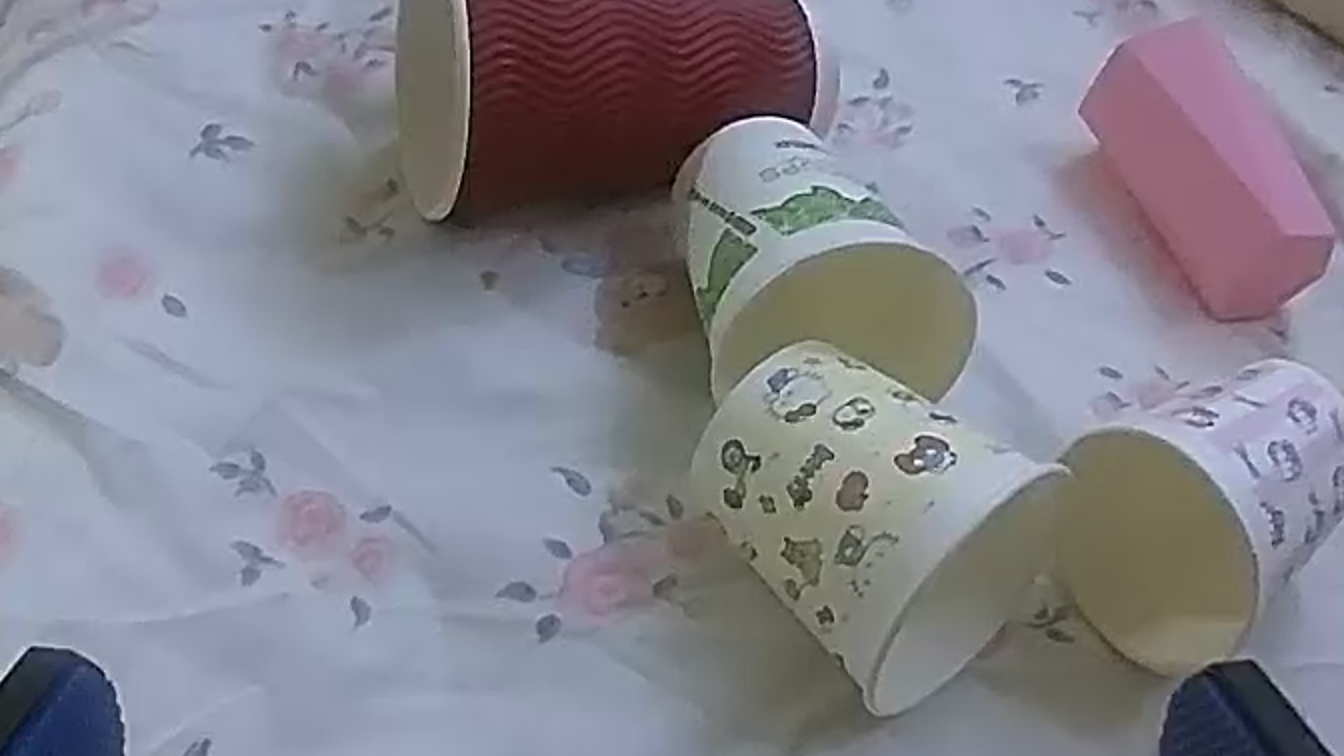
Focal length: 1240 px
In a horizontally flipped copy of this photo, which side of the cartoon-print cup located at (881, 515) would the red cup located at (547, 73) be on: left or right?

Right.

Turn the image a quarter turn anticlockwise: which of the cartoon-print cup located at (881, 515) or the red cup located at (547, 73) is then nearer the left-hand edge?

The red cup.

If a waterline drawn on the image rose steadily from its bottom edge, which of the red cup located at (547, 73) or the cartoon-print cup located at (881, 515) would it reach first?

The cartoon-print cup.

